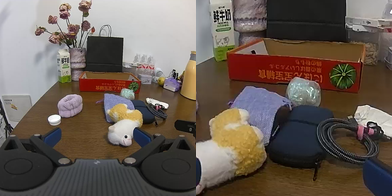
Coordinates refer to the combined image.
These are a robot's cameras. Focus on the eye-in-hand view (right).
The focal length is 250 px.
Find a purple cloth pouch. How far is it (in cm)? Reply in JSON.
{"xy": [258, 106], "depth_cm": 37.6}
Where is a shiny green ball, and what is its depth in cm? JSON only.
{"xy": [303, 92], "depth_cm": 42.4}
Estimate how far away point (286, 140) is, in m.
0.32
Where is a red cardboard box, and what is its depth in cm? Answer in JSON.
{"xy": [295, 69], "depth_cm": 55.6}
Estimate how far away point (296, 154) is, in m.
0.30
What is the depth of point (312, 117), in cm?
36.8
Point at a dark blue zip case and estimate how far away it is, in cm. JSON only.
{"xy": [299, 136], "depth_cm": 32.9}
